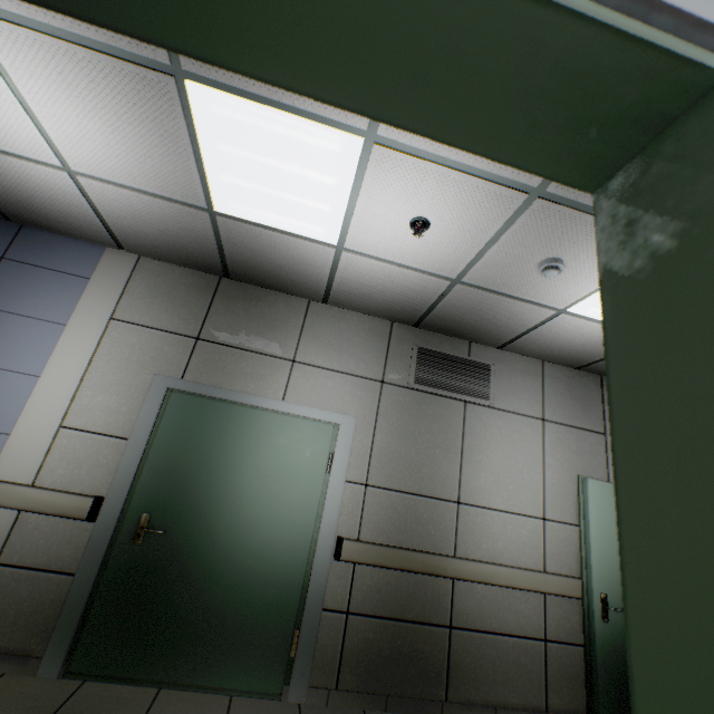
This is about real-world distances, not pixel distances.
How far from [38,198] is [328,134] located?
8.66 ft

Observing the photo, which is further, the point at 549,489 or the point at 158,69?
the point at 549,489

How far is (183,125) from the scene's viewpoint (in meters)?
2.05

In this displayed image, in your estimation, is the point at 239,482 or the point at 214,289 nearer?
the point at 239,482

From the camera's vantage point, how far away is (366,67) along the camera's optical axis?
493 mm

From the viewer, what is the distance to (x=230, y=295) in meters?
3.59

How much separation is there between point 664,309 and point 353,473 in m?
3.10

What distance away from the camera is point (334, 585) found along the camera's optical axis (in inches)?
117

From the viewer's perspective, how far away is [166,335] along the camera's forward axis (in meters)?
3.33

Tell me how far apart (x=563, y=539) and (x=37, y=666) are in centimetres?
437

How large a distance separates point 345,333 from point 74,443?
252cm

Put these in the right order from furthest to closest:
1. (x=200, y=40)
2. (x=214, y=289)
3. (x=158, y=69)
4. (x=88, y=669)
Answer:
(x=214, y=289) > (x=88, y=669) > (x=158, y=69) > (x=200, y=40)

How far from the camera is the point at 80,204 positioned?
2.90 metres

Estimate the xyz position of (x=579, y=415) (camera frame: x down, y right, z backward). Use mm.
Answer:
(657, 2496, -4004)

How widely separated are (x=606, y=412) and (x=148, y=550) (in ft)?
15.5

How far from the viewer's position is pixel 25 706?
2.14m

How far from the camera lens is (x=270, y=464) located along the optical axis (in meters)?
3.16

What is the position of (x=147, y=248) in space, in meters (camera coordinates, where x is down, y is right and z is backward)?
(-1.02, -1.96, -3.34)

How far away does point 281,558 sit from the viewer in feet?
9.67

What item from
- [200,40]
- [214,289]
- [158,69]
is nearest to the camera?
[200,40]

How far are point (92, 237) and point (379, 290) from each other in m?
2.73

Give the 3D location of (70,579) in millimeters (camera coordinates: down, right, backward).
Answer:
(1641, -2110, -2633)

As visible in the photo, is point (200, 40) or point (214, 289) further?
point (214, 289)
